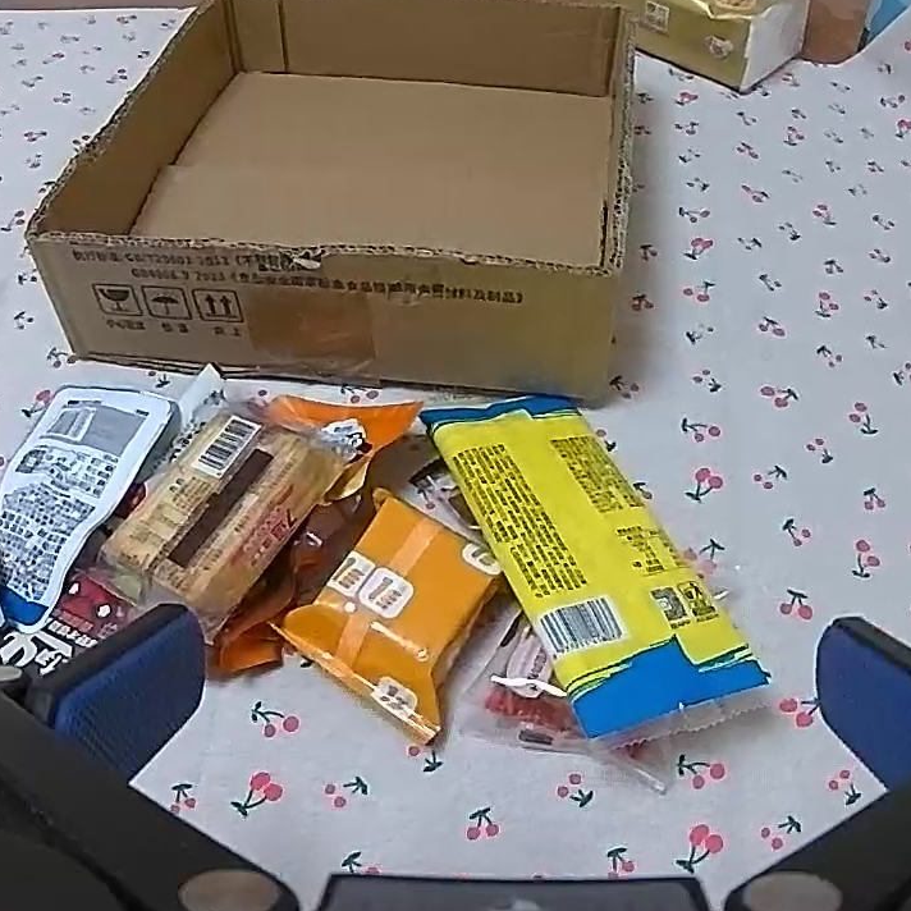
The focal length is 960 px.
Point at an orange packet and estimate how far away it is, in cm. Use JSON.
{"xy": [387, 627], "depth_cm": 31.5}
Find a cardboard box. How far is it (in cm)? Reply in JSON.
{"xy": [337, 182], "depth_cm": 49.3}
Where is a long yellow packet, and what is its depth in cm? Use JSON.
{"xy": [627, 621], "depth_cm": 30.1}
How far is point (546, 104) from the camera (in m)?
0.552
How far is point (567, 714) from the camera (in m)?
0.307
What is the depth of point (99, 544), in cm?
34.1
